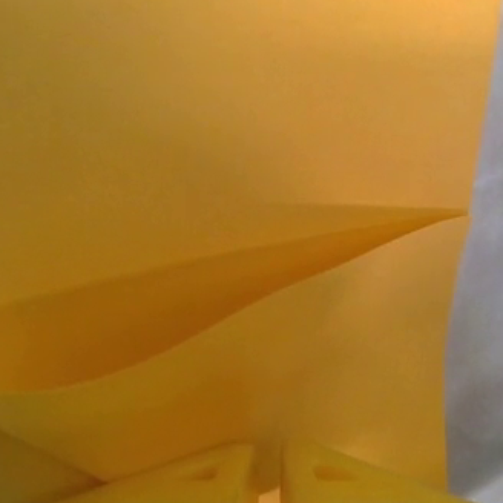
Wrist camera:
Relative to the end effector, the paper at (128,140) falls on the left.
The distance between the lens and the paper at (128,140) is 6.5 centimetres.
In the wrist camera frame, the gripper points at the paper at (128,140) by going up.
